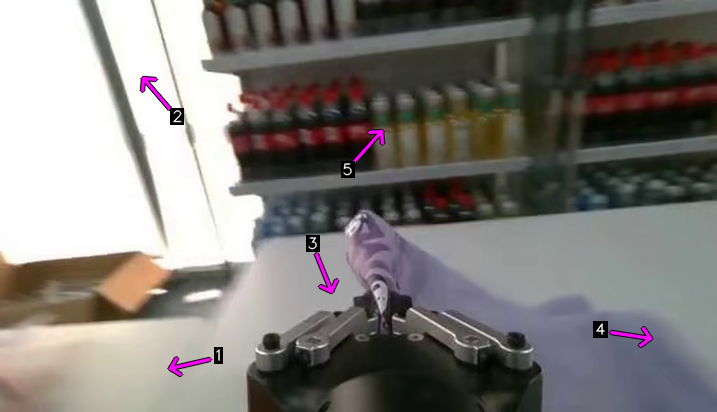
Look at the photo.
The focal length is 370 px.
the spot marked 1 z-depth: 360 millimetres
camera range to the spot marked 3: 447 millimetres
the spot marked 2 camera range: 1612 millimetres
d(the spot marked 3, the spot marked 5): 680 millimetres
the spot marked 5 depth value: 1038 millimetres
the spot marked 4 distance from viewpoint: 322 millimetres
